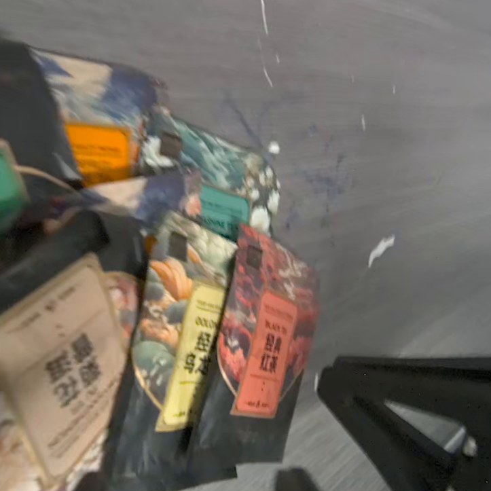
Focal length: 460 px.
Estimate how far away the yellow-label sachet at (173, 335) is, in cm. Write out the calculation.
Actual size: about 9.0 cm
Edges: (172, 490), (174, 212)
Size in the image = sqrt((174 - 172)^2 + (490 - 212)^2) = 278 px
Depth = focal length * actual size / size in the image = 460 * 9.0 / 278 = 14.9 cm
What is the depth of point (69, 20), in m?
0.144
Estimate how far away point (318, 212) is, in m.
0.235
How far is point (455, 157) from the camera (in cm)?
35.1
